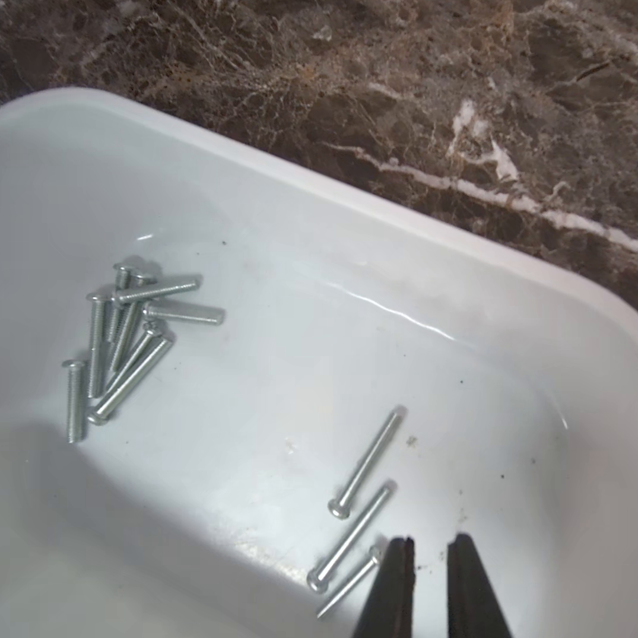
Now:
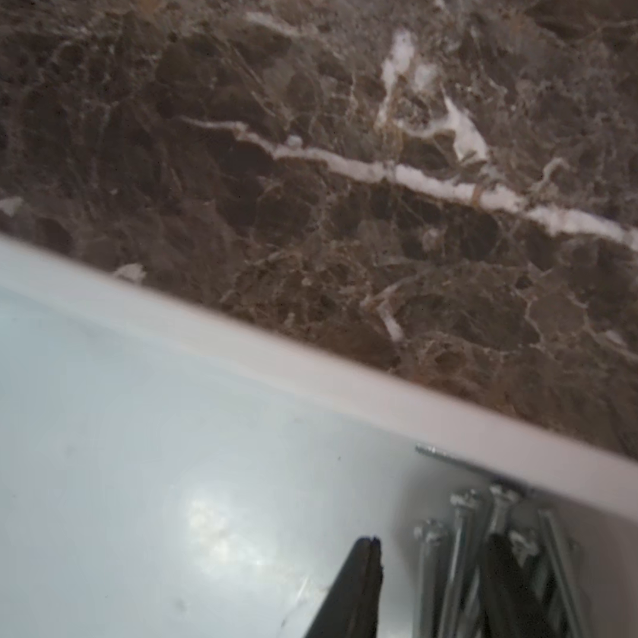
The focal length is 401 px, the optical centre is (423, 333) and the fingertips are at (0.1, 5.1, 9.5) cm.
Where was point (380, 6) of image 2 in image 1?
[454, 84]
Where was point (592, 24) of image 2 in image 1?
[588, 103]
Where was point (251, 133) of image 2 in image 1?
[366, 154]
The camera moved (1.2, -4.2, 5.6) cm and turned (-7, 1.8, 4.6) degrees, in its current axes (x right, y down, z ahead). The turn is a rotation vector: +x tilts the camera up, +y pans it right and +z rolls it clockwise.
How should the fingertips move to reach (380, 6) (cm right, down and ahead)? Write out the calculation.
Same point in image 1: (454, 84)
Lens distortion: small
With the camera's turn undone = (454, 84) rotated by (7, -1.8, -4.6) degrees = (420, 9)
Parallax in x = 420 - 380 = 40 px
Pixels from centre = 420 - 423 = -3 px
Depth = (focal length * move right - pixels from centre * move ahead) / parallax = (401 * 1.2 - (-3) * 5.6) / 40 = (481.2 - (-16.8)) / 40 = 498 / 40 = 12.4 cm
Right of the camera ≈ -1.3 cm
Down from the camera ≈ -9.5 cm
From the fingertips = (right, down, depth) - fingertips = (-1.3, -9.5, 12.4) - (0.1, 5.1, 9.5) = (-1.4, -14.6, 2.9) cm
Would the fingertips close on that exact spot? no
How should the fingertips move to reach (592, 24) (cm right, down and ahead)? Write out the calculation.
Same point in image 1: (588, 103)
Lens distortion: small
With the camera's turn undone = (588, 103) rotated by (7, -1.8, -4.6) degrees = (564, 23)
Parallax in x = 564 - 592 = -28 px
Pixels from centre = 564 - 423 = 141 px
Depth = (focal length * move right - pixels from centre * move ahead) / parallax = (401 * 1.2 - 141 * 5.6) / (-28) = (481.2 - 789.6) / (-28) = -308.4 / (-28) = 11.0 cm
Right of the camera ≈ 4.7 cm
Down from the camera ≈ -7.9 cm
From the fingertips = (right, down, depth) - fingertips = (4.7, -7.9, 11.0) - (0.1, 5.1, 9.5) = (4.6, -13.0, 1.5) cm
Would the fingertips close on that exact spot? no
